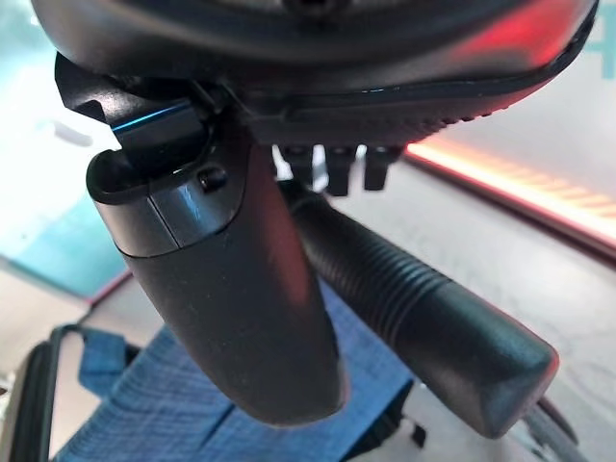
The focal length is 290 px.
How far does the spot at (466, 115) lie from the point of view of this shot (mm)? 61
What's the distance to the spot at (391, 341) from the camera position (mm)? 84
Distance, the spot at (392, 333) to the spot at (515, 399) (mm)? 30
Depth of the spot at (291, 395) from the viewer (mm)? 74
